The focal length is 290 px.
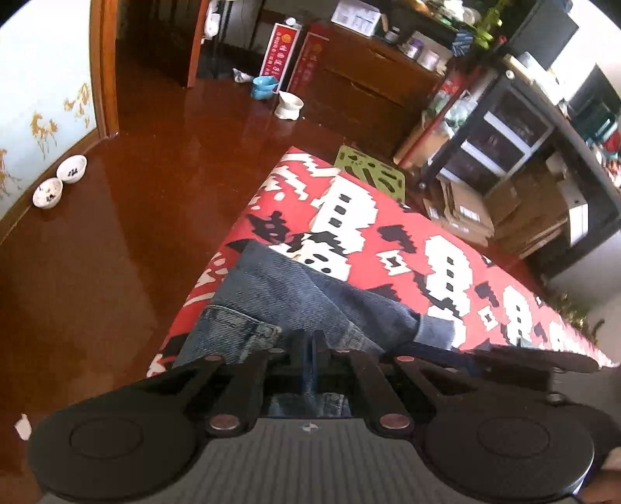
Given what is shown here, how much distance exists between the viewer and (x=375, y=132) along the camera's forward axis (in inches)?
47.99

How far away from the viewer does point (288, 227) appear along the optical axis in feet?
0.772

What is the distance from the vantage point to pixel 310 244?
235 millimetres

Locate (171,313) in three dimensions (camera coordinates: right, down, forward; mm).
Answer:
(-364, 111, 687)

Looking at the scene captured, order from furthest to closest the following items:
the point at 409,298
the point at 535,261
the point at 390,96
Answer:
the point at 535,261
the point at 390,96
the point at 409,298

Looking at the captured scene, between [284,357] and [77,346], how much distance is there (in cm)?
75.4

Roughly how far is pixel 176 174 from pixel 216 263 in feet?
2.841

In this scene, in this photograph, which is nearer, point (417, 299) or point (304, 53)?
point (417, 299)

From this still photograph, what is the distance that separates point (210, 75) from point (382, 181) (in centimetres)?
110.1

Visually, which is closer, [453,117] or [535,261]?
[453,117]

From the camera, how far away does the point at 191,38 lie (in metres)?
0.918

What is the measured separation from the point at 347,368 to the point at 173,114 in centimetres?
131.7

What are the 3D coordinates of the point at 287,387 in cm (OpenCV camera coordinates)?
(-0.8, 4.2, 9.7)

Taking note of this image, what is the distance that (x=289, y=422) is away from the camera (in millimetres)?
61

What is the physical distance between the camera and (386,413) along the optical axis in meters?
0.063

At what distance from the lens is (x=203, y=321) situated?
0.151 metres

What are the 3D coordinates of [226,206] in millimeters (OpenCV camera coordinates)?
(-275, -209, 897)

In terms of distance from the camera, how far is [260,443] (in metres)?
0.053

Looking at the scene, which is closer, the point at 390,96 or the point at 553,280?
the point at 390,96

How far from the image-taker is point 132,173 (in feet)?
2.715

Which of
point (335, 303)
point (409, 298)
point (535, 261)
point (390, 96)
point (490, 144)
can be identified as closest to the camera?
point (335, 303)

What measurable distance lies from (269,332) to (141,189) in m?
0.908

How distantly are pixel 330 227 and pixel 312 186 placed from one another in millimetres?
49
